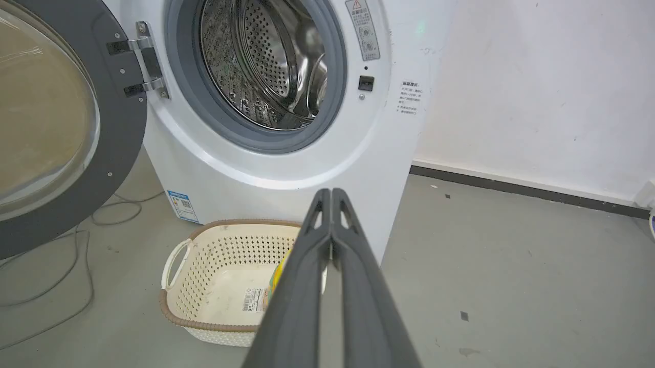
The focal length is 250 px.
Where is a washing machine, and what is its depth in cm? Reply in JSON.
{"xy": [267, 91], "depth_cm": 81.8}
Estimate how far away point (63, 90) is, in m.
0.365
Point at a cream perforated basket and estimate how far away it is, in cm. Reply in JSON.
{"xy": [237, 248], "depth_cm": 62.8}
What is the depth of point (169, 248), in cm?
70.3
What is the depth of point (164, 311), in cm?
41.6
